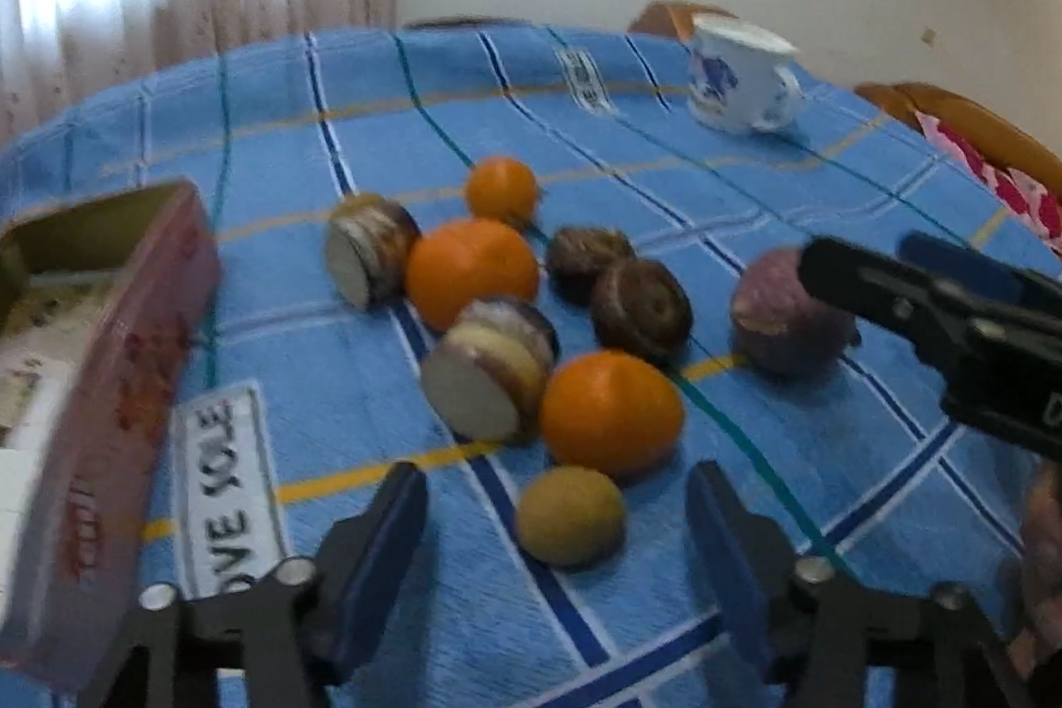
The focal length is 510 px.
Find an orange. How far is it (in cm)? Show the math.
Position in the image: (468, 260)
Opposite edges: (406, 291), (529, 248)
Apparent span = √((529 - 406)² + (291 - 248)²) = 130 px
True span ≈ 4.5 cm
Depth = focal length · true span / apparent span = 510 · 4.5 / 130 = 17.7 cm
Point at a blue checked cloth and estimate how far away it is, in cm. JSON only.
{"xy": [527, 703], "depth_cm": 9.2}
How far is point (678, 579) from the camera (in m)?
0.118
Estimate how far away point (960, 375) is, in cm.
7.4
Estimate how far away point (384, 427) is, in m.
0.146
